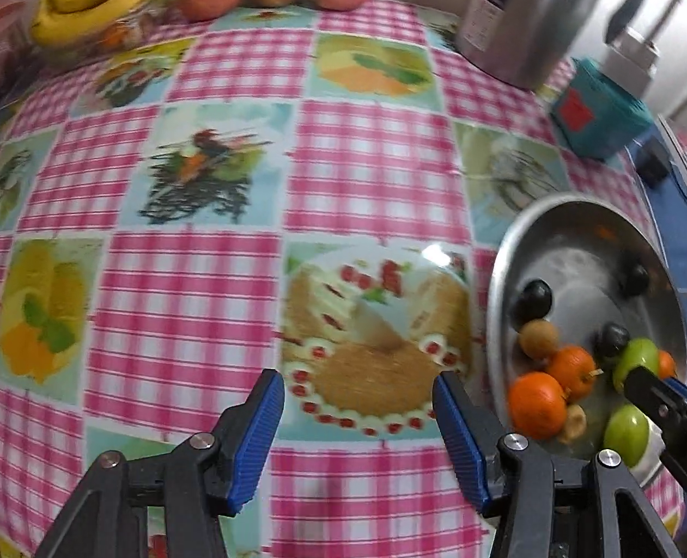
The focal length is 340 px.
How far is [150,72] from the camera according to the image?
244mm

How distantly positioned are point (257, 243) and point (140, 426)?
0.132 metres

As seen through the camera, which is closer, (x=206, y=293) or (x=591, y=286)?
(x=206, y=293)

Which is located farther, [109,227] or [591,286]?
[591,286]

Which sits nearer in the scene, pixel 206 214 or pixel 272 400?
pixel 272 400

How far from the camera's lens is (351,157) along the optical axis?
0.225 meters

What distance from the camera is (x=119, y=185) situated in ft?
0.667

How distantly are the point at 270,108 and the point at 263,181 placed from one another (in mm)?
74

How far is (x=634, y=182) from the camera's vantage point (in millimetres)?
270

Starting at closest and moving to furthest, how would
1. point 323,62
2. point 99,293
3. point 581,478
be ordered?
point 581,478, point 99,293, point 323,62

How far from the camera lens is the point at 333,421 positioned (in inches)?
6.62

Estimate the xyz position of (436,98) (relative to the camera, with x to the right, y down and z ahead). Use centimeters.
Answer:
(8.1, -16.1, 25.8)

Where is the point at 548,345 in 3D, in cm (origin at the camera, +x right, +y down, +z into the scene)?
(12.5, 4.0, 17.3)

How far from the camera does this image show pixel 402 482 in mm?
159

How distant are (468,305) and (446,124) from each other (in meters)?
0.153

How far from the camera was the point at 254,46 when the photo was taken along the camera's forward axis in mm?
263

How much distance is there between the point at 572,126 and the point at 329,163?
25.3 cm

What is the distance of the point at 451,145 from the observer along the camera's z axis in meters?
0.240

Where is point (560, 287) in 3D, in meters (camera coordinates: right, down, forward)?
(0.160, 0.006, 0.210)

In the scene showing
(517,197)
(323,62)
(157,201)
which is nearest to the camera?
(157,201)

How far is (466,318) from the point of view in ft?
0.639

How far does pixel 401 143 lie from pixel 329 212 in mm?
83

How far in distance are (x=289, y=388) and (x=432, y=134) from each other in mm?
213
